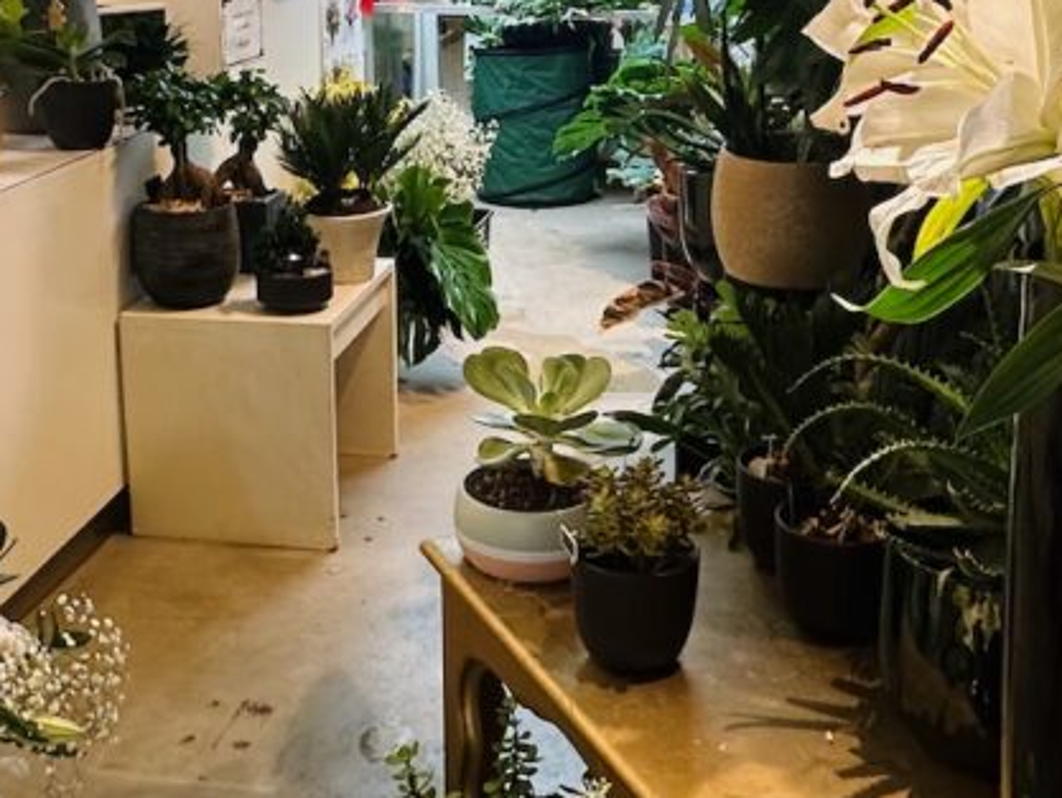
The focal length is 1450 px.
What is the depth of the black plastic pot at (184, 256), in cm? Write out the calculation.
Edges: (129, 255), (240, 255)
Physical size ≈ 21.8 cm
Size in the image = 240 - 129 = 111 px
Distance = focal length * physical size / size in the image = 1450 * 21.8 / 111 = 284.8 cm
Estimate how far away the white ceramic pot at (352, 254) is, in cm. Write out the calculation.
Edges: (336, 214), (336, 292)
Physical size ≈ 16.7 cm
Size in the image = 292 - 214 = 78 px
Distance = focal length * physical size / size in the image = 1450 * 16.7 / 78 = 310.4 cm
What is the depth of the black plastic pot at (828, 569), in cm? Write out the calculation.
Edges: (828, 521), (828, 647)
Physical size ≈ 12.3 cm
Size in the image = 647 - 521 = 126 px
Distance = focal length * physical size / size in the image = 1450 * 12.3 / 126 = 141.5 cm
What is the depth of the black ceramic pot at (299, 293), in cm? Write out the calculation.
Edges: (255, 294), (334, 286)
Physical size ≈ 15.6 cm
Size in the image = sqrt((334 - 255)^2 + (294 - 286)^2) = 79 px
Distance = focal length * physical size / size in the image = 1450 * 15.6 / 79 = 286.3 cm
